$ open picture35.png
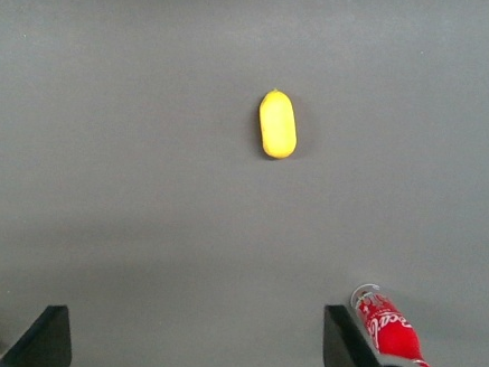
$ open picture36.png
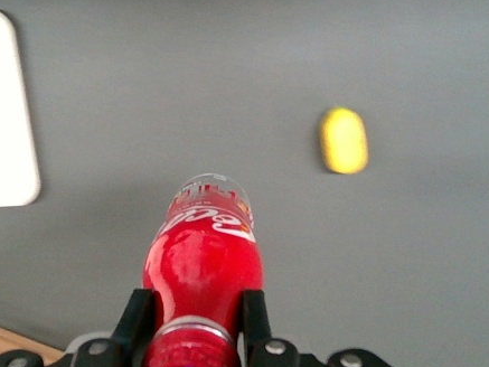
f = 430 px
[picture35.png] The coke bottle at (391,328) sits 53.4 centimeters from the camera.
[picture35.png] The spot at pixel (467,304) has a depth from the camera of 66.5 centimeters.
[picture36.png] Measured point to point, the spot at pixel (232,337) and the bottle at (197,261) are 2.9 centimeters apart.
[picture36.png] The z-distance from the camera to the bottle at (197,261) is 14.5 centimeters.
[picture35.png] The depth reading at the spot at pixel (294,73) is 57.3 centimeters.
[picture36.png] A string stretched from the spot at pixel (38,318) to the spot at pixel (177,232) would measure 58.8 centimeters.
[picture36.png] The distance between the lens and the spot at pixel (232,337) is 12.6 centimeters.
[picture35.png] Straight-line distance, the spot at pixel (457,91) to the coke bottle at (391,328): 32.6 centimeters.
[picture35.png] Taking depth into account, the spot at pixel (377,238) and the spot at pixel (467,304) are 17.6 centimeters apart.
